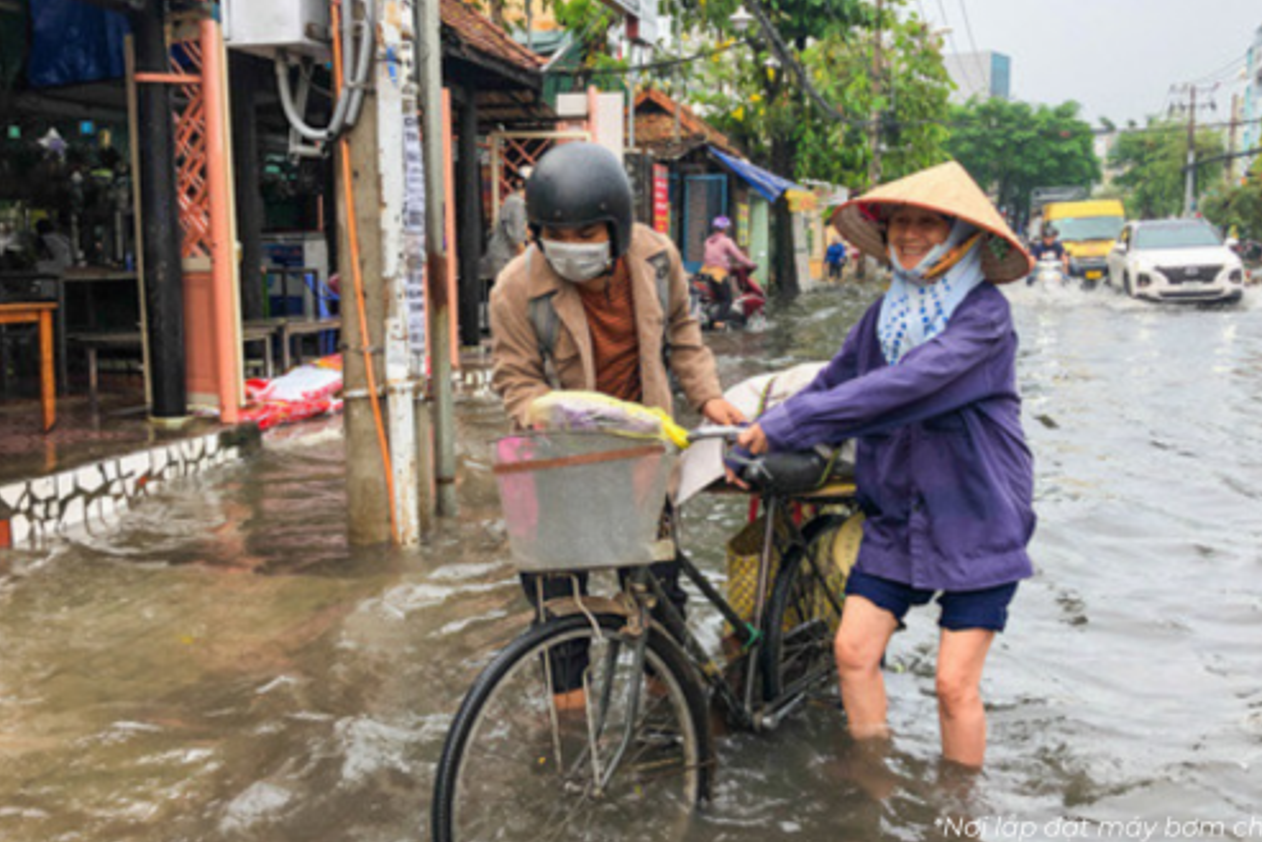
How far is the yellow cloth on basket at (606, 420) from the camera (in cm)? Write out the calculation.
Edge pixels: (528, 410), (688, 431)
Real size ≈ 37.4 cm
Apparent size = sqrt((688 - 528)^2 + (431 - 410)^2) = 161 px
Focal length ≈ 1150 px
Depth = focal length * real size / apparent size = 1150 * 37.4 / 161 = 267.1 cm
